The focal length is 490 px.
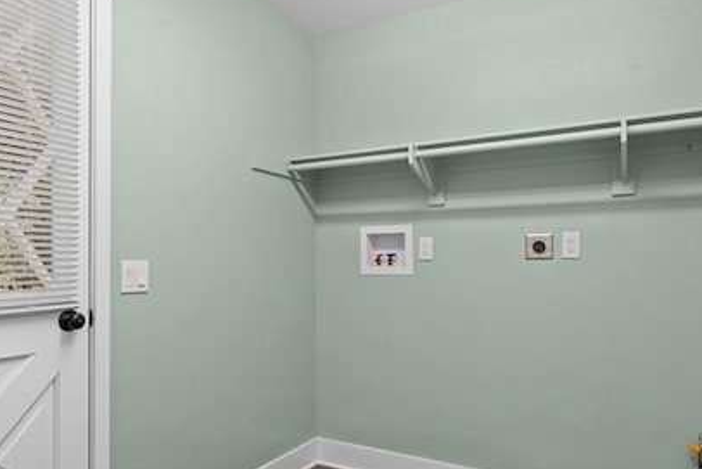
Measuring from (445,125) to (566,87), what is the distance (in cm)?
56

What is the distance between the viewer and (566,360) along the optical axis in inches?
88.0

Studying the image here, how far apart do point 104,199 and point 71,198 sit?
0.11 m

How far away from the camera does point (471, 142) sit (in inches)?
91.7

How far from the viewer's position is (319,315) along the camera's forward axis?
2.84 metres

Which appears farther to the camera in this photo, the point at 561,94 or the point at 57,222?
the point at 561,94

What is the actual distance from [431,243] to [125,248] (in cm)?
146

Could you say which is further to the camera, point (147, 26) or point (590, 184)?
point (590, 184)

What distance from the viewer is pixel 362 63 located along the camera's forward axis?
9.17 feet

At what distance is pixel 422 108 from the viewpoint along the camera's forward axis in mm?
2616

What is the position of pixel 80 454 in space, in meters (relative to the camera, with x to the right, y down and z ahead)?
(-0.91, 0.74, 1.57)

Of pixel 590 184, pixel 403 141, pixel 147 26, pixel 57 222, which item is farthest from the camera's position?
pixel 403 141

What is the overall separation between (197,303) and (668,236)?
197 centimetres

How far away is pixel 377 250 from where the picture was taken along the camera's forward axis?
8.85 feet

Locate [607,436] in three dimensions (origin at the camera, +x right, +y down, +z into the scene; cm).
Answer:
(111, 88, 215)

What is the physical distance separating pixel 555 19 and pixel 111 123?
1.97m

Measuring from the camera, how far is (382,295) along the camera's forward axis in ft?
8.70

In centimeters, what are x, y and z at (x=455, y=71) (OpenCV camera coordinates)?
(52, -81, 255)

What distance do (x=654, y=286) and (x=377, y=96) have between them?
1609 mm

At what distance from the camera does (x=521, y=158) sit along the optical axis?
236 centimetres

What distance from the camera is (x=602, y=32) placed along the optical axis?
2255 millimetres

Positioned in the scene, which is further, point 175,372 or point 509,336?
point 509,336

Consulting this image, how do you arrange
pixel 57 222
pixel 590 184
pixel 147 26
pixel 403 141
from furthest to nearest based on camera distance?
pixel 403 141, pixel 590 184, pixel 147 26, pixel 57 222
